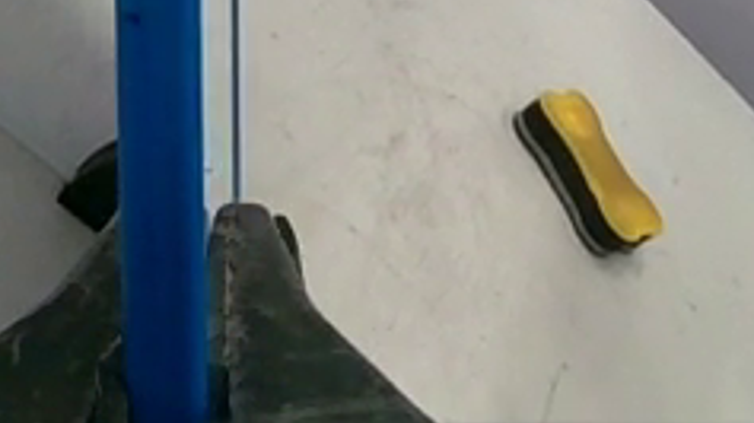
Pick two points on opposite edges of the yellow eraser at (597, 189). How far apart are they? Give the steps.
Actual size ≈ 7.3 cm
Edges: (541, 97), (634, 249)
Size in pixels = √((634 − 541)² + (249 − 97)²) = 178 px
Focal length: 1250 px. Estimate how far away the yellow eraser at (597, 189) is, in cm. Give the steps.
Distance = focal length × actual size ÷ size in pixels = 1250 × 7.3 ÷ 178 = 51.3 cm
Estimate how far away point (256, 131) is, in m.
0.420
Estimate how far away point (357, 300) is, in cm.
39.9
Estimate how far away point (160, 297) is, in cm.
8.4
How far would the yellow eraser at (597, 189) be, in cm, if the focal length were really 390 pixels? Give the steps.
Distance = focal length × actual size ÷ size in pixels = 390 × 7.3 ÷ 178 = 16.0 cm
